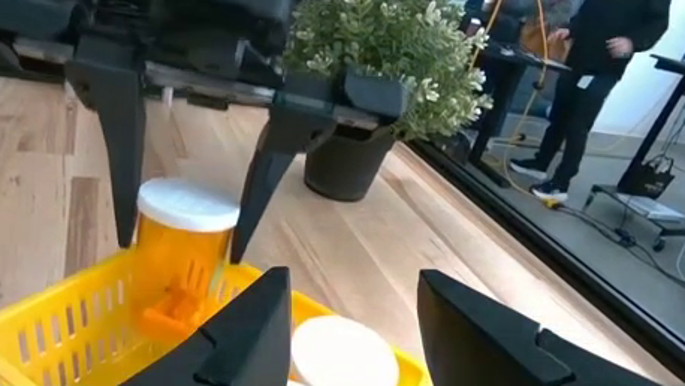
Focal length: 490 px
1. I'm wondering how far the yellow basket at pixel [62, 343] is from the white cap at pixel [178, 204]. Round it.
8 centimeters.
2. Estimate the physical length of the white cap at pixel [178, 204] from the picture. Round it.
4 centimeters.
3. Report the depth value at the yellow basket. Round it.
21 centimeters.
